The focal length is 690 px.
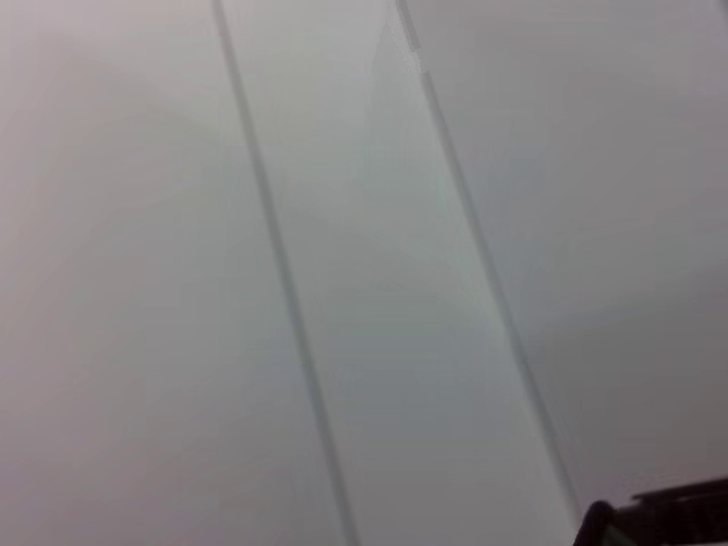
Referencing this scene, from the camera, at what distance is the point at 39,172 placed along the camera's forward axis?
20.55 inches

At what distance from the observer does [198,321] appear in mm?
563

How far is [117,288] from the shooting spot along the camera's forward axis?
0.528 metres

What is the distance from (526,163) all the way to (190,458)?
0.566 meters

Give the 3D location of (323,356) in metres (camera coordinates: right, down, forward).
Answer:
(-0.030, 0.074, 0.637)

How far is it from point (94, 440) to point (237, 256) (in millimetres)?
204

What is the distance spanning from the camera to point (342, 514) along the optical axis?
582mm

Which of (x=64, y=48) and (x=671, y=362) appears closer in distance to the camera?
(x=64, y=48)

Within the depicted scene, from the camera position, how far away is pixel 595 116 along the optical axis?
0.828m

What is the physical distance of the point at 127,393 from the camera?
0.502 m

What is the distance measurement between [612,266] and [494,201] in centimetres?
17.1

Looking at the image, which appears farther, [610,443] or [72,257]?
[610,443]

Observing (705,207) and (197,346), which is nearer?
(197,346)

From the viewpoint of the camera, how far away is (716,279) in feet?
2.430

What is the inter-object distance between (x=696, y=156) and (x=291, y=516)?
0.569 meters

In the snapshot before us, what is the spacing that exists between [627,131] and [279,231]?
16.93 inches

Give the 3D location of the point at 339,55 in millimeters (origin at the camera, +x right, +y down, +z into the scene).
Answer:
(-20, -269, 844)

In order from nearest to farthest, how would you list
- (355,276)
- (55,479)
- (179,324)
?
(55,479) < (179,324) < (355,276)

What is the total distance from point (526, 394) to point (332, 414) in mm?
314

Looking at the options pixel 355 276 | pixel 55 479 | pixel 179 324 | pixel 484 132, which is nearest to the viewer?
pixel 55 479

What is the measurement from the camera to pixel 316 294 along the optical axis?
2.172 feet

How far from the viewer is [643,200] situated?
2.590 ft

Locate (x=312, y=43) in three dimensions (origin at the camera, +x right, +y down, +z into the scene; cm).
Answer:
(-5.1, -27.2, 81.3)
